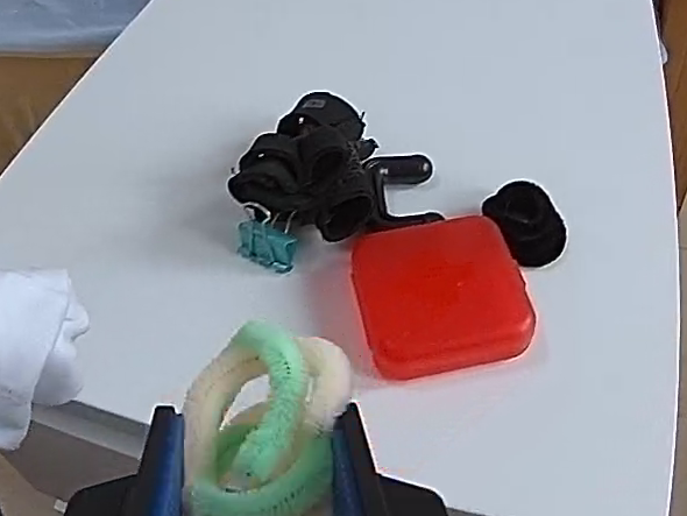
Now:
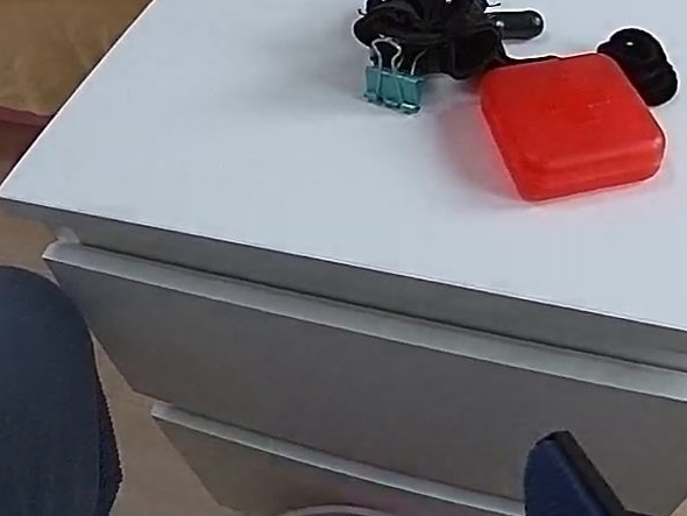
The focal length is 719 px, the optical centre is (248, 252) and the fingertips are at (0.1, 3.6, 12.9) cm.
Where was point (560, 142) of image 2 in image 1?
[422, 327]
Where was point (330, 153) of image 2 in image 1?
[196, 315]
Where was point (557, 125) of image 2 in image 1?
[420, 307]
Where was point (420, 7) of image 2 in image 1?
[294, 168]
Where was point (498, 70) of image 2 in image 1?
[372, 236]
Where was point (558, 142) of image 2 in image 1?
[419, 327]
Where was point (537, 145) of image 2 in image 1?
[397, 330]
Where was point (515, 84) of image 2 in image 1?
[385, 255]
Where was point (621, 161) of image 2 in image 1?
[486, 344]
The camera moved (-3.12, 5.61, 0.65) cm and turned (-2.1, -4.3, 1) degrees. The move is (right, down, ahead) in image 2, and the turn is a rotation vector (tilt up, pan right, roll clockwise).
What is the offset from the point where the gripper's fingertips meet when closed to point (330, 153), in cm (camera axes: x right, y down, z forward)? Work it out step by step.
Same point in image 1: (196, 315)
Lens distortion: small
Corrected for the turn = (196, 315) rotated by (2.1, 4.3, -1) degrees = (251, 289)
Parallax in y = 289 − 153 = 136 px
Pixels from centre = 289 − 252 = 37 px
Depth = (focal length × move down − pixels from centre × move ahead) ÷ parallax = (719 × 5.61 − 37 × 0.65) ÷ 136 = (4033.59 − 24.05) ÷ 136 = 4009.54 ÷ 136 = 29.5 cm
Right of the camera = (x − centre x) × depth ÷ focal length = (330 − 248) × 29.5 ÷ 719 = 3.4 cm
Down from the camera = (y − centre y) × depth ÷ focal length = (153 − 252) × 29.5 ÷ 719 = -4.1 cm
From the fingertips = (right, down, depth) − fingertips = (3.4, -4.1, 29.5) − (0.1, 3.6, 12.9) = (3.3, -7.7, 16.6) cm
Would closing now pinch that exact spot? no
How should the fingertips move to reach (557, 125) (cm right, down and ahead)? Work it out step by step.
Same point in image 1: (420, 307)
Lens distortion: too large to triangulate
Depth by eye ≈ 24.4 cm
Right of the camera ≈ 11.4 cm
Down from the camera ≈ -4.7 cm
From the fingertips = (right, down, depth) − fingertips = (11.4, -4.7, 24.4) − (0.1, 3.6, 12.9) = (11.3, -8.3, 11.5) cm
Would closing now pinch that exact spot? no
